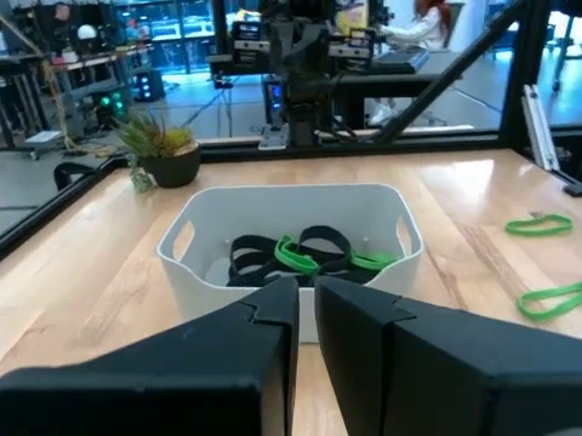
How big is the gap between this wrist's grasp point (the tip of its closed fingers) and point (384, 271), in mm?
169

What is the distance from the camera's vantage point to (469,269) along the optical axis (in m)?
0.390

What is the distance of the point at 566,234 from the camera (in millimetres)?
440

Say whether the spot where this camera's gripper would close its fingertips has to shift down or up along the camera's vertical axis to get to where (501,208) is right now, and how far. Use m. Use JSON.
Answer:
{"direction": "up", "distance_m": 0.031}

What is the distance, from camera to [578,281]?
365mm

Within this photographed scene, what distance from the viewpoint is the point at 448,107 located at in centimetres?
343.2

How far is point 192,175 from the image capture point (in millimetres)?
638

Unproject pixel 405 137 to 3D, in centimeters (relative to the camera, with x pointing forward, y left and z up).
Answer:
(74.3, -21.1, 14.9)

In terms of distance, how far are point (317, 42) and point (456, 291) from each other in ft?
1.045

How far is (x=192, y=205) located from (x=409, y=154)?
0.464 metres

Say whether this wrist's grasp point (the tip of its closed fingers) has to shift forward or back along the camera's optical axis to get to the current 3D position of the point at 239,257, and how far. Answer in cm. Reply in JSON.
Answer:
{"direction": "forward", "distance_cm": 27.4}

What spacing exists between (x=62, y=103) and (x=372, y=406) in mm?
4834

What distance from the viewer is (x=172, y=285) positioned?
29.6 cm

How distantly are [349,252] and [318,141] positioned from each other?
40.0 centimetres

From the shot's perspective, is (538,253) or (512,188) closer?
(538,253)

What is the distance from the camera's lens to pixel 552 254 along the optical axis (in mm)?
405

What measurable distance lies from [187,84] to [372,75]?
3810mm

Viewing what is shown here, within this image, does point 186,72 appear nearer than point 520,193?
No

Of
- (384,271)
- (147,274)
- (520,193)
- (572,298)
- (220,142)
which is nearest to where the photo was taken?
(384,271)

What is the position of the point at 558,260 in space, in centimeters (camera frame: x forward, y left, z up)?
(39.6, -25.9, -4.2)

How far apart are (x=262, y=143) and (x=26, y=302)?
48.2cm

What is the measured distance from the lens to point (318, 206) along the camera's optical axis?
391 mm

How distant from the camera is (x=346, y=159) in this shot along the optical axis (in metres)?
0.703

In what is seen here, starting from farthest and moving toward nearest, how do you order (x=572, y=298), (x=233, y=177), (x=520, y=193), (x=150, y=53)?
(x=150, y=53) → (x=233, y=177) → (x=520, y=193) → (x=572, y=298)

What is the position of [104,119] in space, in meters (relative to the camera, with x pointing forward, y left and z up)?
(4.397, 2.153, 1.143)

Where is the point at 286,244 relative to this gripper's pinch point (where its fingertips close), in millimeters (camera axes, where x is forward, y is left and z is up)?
(263, 7, -4)
